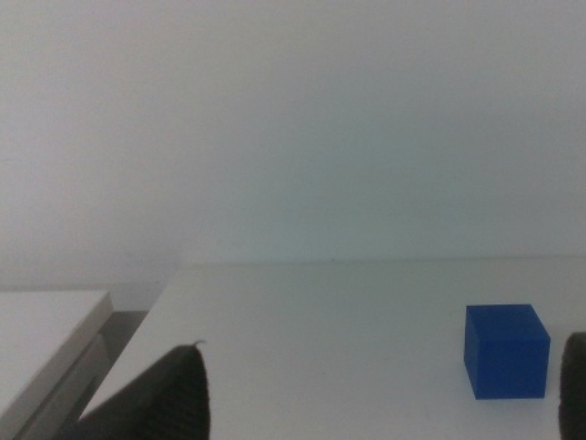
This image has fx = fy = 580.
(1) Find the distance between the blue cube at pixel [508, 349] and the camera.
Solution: 41.2 cm
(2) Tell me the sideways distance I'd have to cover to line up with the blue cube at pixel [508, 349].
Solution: right 9.8 cm
